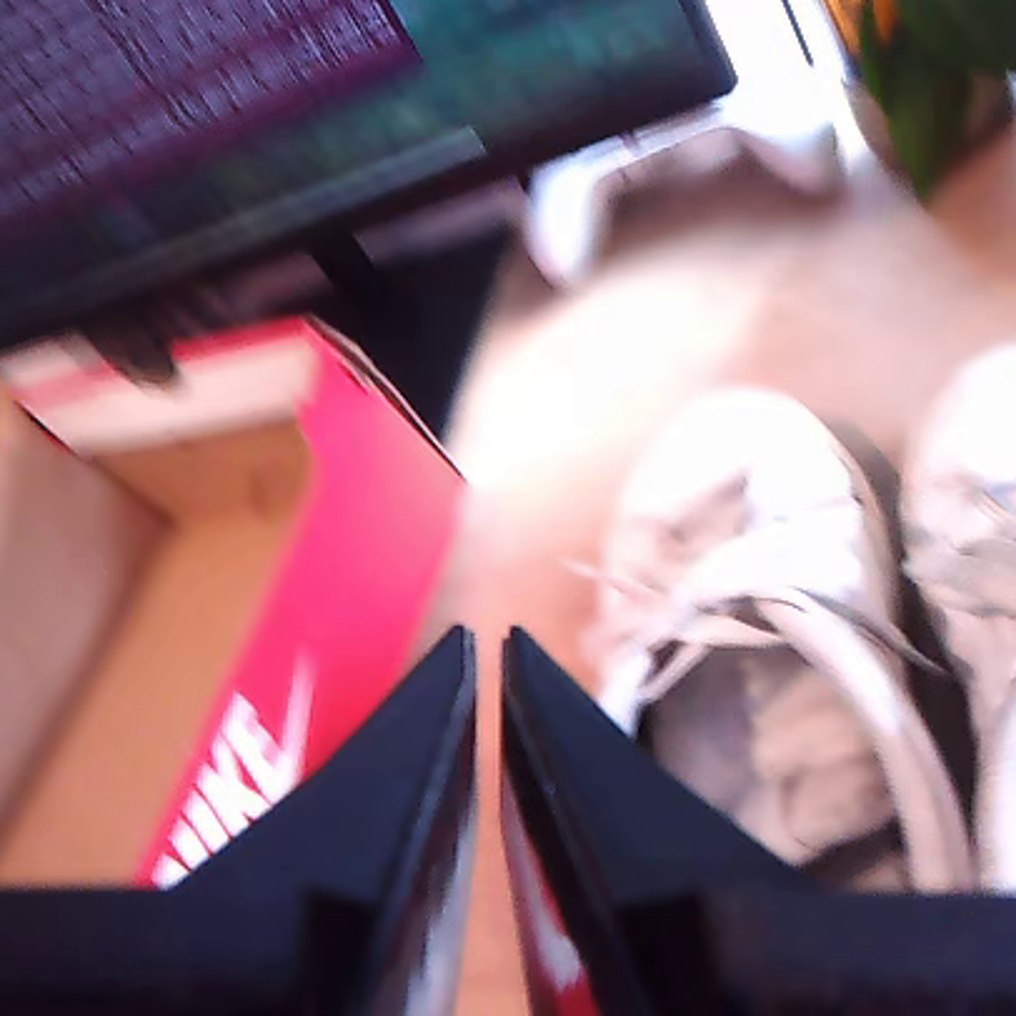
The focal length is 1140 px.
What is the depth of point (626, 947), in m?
0.072
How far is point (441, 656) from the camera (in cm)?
12.0
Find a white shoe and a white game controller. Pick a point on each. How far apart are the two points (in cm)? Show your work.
White shoe: pixel (749, 634), depth ≈ 27.2 cm
White game controller: pixel (779, 126), depth ≈ 50.2 cm
Gap across the image ≈ 19.3 cm
Depth gap = 50.2 − 27.2 = 23.0 cm
Straight-line distance = √(gap across the image² + depth gap²) = √(19.3² + 23.0²) = 30.0 cm
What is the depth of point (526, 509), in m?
0.472
